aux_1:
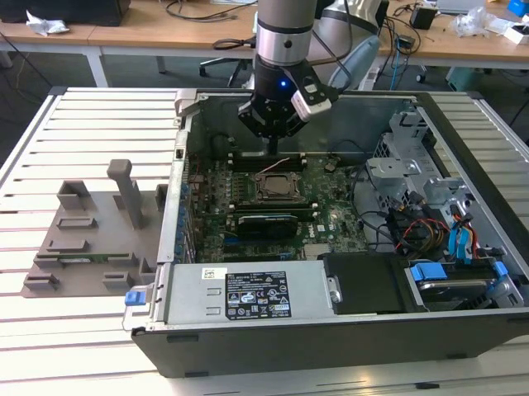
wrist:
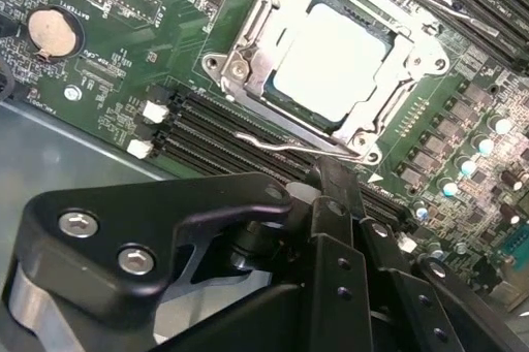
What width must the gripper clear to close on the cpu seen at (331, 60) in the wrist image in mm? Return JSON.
{"estimate_mm": 44}

